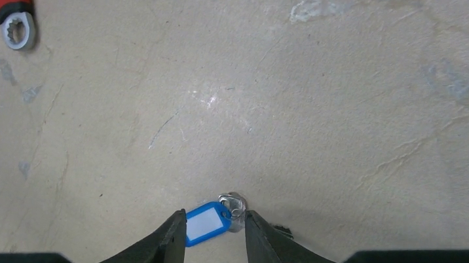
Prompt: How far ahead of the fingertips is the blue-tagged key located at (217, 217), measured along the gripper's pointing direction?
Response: 1.9 cm

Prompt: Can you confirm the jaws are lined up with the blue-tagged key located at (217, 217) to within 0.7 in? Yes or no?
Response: no

